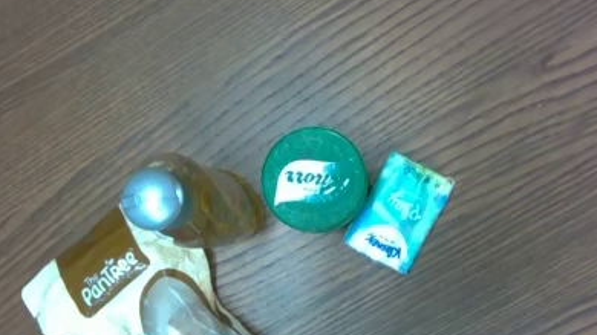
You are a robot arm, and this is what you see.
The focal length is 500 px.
The green-lidded jar measures 6.3cm across.
The range from the camera to the green-lidded jar is 29.9cm.
The teal wipes packet at (391, 228) and the green-lidded jar at (316, 176) are 8.5cm apart.
